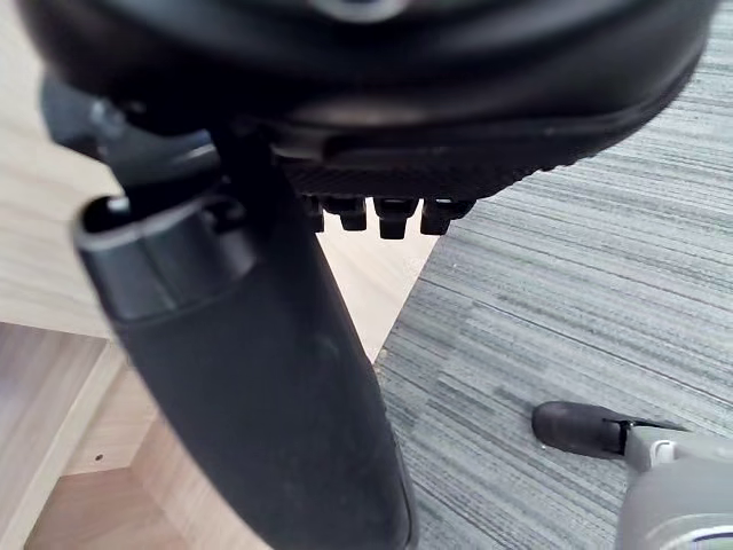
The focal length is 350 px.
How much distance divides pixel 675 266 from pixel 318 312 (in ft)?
2.110

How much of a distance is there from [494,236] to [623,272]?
204 millimetres

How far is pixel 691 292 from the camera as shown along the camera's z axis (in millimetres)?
494

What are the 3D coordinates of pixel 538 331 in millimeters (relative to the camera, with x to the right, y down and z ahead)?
(269, 87, 560)

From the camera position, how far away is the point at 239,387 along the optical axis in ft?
0.185

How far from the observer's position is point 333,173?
65 millimetres

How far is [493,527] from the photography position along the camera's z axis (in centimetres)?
51.2

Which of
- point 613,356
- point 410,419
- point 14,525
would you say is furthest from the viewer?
point 410,419

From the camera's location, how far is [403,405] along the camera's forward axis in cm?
61.5

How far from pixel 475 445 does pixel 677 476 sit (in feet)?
1.005

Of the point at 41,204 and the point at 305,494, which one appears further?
the point at 41,204

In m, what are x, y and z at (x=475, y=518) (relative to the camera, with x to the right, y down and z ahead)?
(0.157, 0.365, 0.523)

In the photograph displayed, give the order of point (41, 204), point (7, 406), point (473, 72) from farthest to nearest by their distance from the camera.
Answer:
point (7, 406) → point (41, 204) → point (473, 72)

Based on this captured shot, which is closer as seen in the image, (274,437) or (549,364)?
(274,437)

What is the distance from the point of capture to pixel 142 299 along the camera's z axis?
48 mm

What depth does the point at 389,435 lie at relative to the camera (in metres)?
0.081

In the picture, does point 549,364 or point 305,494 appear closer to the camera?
point 305,494

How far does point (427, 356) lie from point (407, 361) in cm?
4.0

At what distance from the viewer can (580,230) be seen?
578 mm

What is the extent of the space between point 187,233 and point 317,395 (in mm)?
35

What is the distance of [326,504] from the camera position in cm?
7.0

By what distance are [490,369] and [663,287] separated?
0.280 metres

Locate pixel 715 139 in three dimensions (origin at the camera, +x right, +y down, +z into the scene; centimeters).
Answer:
(54.0, -21.8, 53.4)
